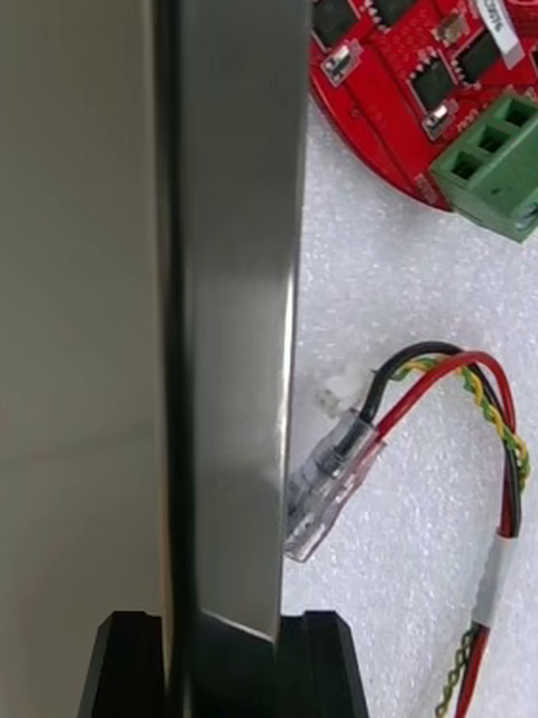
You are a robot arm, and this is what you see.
The z-distance from the camera to the spot at pixel column 514, row 459 is 21 cm.
In camera coordinates, the spot at pixel column 529, row 358 has a depth of 19 cm.
A string stretched from the spot at pixel column 491, row 678 to the spot at pixel column 529, row 358 would measure 13 cm.
Depth comparison of the spot at pixel column 464, row 678 and the spot at pixel column 2, row 63: the farther is the spot at pixel column 464, row 678.
Measured from the camera, the spot at pixel column 477, row 237 is 16 cm away.
The distance from the camera to the spot at pixel column 491, row 678 is 27 cm.
The distance separating the spot at pixel column 493, row 640 and the spot at pixel column 477, row 237 is roughly 15 cm.
